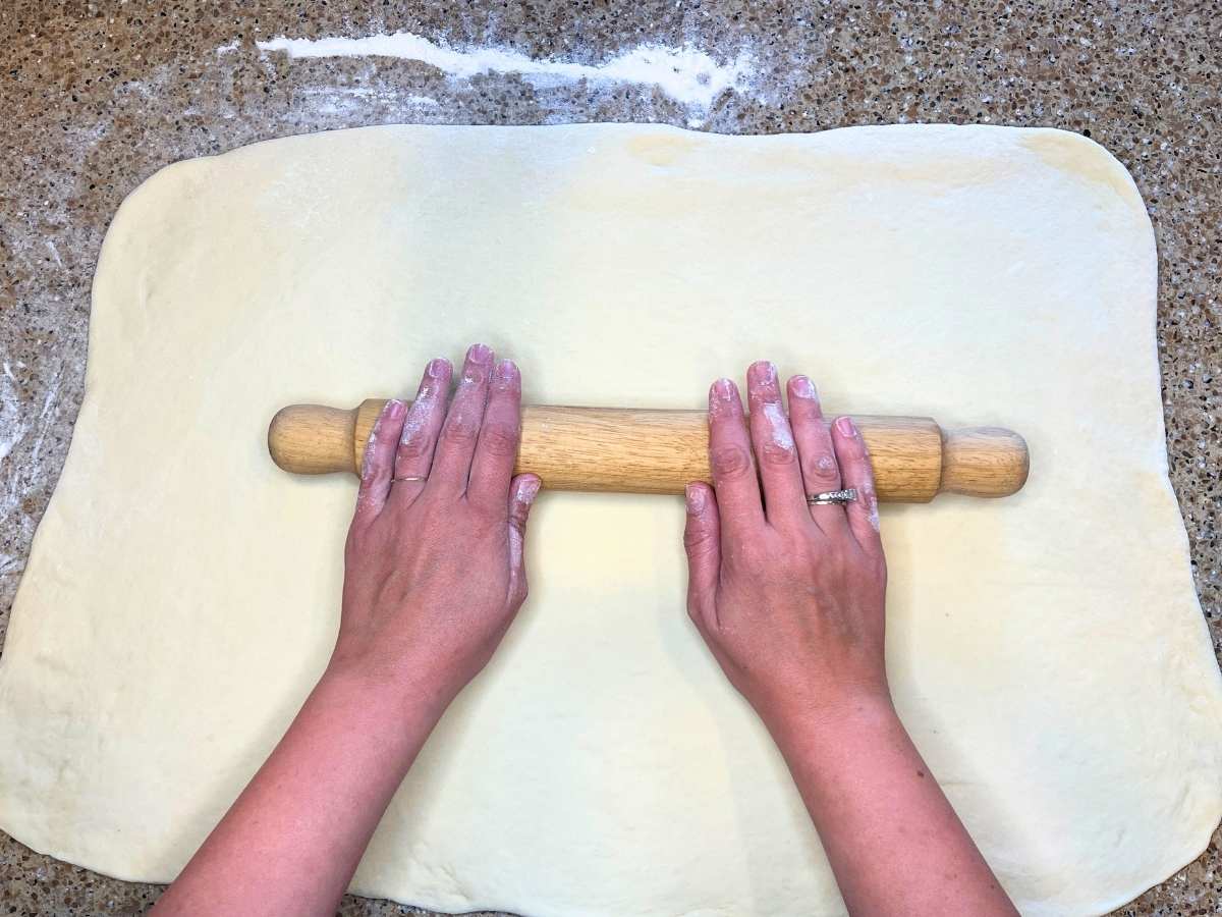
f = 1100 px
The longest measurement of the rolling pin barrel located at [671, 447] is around 400mm.
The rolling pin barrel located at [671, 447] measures 42mm across.
